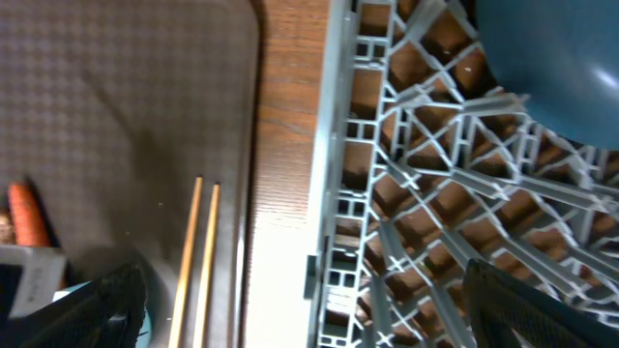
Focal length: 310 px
Say the robot moves its gripper 0.11 metres forward in the direction it's pointing. Would the fingertips end up past where they'd be level with the orange carrot-like stick at (31, 233)? Write 1 for yes and 0 for no. -> 0
Taking the orange carrot-like stick at (31, 233) as reference, does the chopstick at (211, 228) lie to the right or left of it in the picture? -> Right
Based on the image, should the gripper go right or left to line up with the large dark blue bowl at (548, 38)? -> Right
The orange carrot-like stick at (31, 233) remains still. In the picture, must the large dark blue bowl at (548, 38) travel down or up to get to it? -> Down
is the chopstick at (211, 228) farther from the camera than the large dark blue bowl at (548, 38) or closer? one word please -> Farther
For moving the chopstick at (211, 228) to the large dark blue bowl at (548, 38), state the direction in the image: up or down. -> Up
